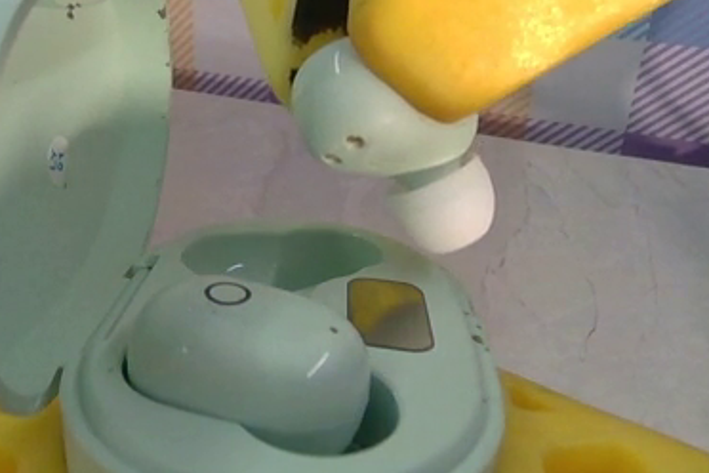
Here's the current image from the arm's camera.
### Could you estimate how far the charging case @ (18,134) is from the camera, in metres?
About 0.068 metres.

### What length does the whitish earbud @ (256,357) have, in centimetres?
About 2.0 centimetres.

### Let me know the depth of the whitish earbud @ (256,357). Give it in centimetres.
About 5.8 centimetres.

